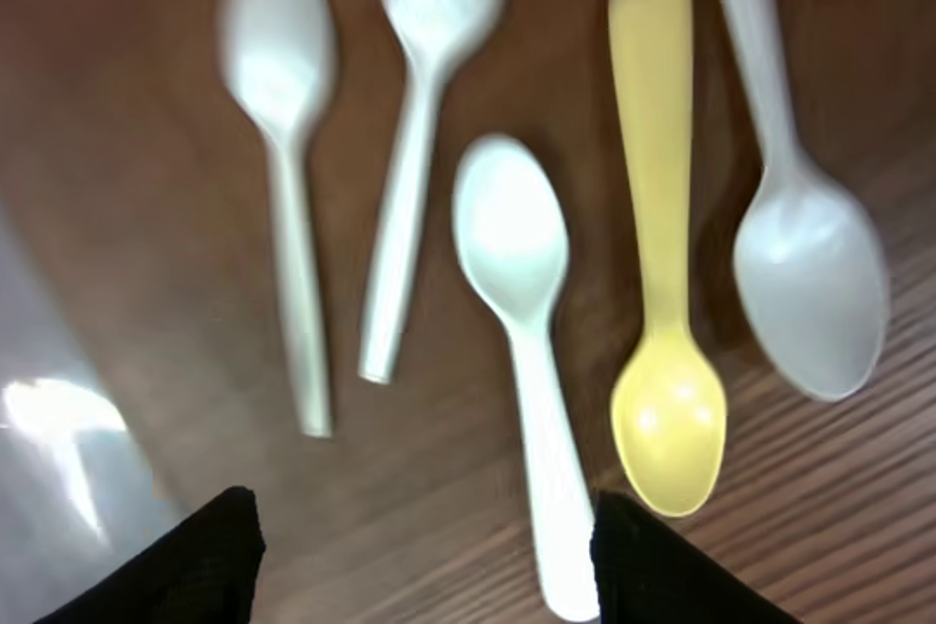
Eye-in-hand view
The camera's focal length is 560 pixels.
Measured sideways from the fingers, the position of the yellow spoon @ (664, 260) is 2.7 in right.
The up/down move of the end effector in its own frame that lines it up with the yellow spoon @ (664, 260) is 0.7 in up.
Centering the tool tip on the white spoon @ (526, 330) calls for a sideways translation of 1.2 in right.
